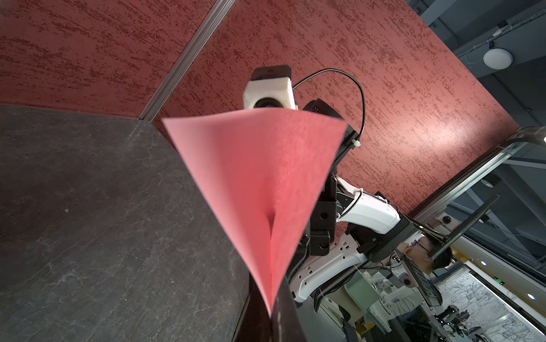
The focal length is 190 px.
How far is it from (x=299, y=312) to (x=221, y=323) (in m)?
0.35

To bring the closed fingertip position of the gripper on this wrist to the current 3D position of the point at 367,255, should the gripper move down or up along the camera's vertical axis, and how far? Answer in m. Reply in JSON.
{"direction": "down", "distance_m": 0.131}

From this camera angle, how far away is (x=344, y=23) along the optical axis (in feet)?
2.19

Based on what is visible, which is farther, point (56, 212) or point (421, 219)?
point (421, 219)

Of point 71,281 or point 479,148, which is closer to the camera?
point 71,281

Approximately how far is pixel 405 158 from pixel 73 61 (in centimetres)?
105.0

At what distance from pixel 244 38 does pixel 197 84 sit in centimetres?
25.3

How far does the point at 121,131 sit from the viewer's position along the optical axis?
0.65 meters

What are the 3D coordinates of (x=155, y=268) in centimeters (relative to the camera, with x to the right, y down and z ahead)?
(-25.8, 20.7, 42.6)

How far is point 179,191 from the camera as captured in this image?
660 millimetres

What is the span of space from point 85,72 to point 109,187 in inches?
12.62

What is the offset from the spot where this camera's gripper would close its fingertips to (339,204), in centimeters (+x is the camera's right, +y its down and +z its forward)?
(10.8, 0.2, 20.6)

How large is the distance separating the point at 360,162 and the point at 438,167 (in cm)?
26.8

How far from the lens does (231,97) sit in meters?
0.77

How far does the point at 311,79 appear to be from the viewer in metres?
0.71

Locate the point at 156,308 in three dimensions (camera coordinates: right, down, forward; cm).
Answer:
(-22.6, 25.6, 37.6)

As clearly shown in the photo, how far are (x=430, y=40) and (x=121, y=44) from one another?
3.181 ft

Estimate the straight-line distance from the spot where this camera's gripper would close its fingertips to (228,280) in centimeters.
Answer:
53.7

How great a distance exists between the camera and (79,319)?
0.960 feet

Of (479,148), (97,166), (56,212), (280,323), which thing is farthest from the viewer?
(479,148)

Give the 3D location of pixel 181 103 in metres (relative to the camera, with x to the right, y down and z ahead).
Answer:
(-0.380, -0.261, 0.811)

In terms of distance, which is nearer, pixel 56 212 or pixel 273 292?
pixel 273 292

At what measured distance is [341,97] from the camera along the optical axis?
0.71m

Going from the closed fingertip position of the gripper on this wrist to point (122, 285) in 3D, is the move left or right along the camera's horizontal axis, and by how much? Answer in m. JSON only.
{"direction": "left", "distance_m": 0.281}

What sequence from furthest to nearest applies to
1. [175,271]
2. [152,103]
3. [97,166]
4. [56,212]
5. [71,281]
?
1. [152,103]
2. [97,166]
3. [175,271]
4. [56,212]
5. [71,281]

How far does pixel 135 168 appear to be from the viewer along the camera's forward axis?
0.58 m

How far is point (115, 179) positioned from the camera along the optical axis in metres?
0.51
